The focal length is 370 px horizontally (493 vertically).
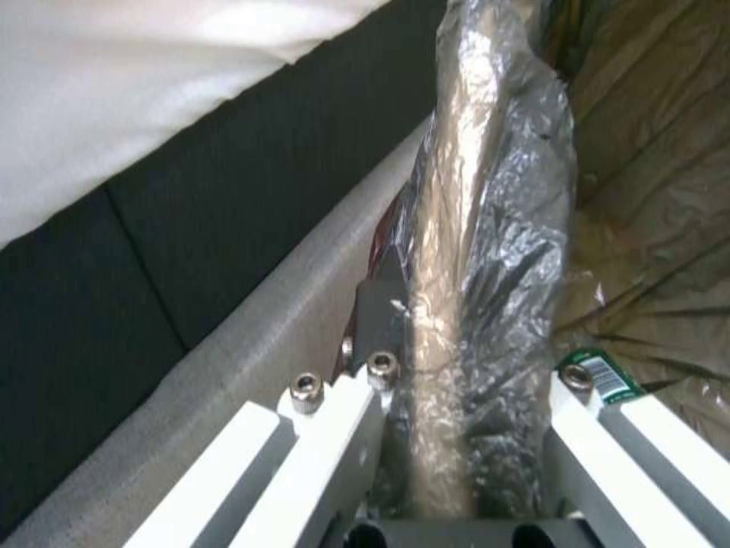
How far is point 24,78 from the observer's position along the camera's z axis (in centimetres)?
13.5

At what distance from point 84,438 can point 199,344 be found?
0.080 meters

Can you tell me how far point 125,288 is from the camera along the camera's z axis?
0.214 m

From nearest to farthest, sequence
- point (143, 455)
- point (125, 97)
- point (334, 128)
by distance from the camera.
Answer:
point (125, 97) → point (143, 455) → point (334, 128)

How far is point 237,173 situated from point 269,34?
7.1 centimetres

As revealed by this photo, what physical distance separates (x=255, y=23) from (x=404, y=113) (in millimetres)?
207

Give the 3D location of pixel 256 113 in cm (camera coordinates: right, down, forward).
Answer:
(-7.3, -8.3, 24.6)

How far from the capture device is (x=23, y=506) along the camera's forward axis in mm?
207

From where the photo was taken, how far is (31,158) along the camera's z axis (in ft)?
0.507

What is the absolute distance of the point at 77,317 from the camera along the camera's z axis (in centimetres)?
20.0

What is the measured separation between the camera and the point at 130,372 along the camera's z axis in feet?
0.765

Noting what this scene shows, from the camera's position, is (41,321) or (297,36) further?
(297,36)

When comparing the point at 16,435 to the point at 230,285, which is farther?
the point at 230,285

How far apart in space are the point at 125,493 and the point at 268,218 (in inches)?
6.73

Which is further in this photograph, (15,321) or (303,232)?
(303,232)

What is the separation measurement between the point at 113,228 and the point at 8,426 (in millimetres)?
92

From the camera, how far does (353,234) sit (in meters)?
0.353

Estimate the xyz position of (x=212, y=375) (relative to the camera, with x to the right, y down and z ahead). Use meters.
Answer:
(-0.111, 0.053, 0.265)

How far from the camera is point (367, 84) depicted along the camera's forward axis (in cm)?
32.9

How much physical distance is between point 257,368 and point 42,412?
0.131m

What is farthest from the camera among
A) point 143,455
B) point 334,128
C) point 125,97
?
point 334,128

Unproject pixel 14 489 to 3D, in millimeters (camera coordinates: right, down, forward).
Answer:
(-196, 89, 200)

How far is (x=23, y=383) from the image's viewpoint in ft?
0.614
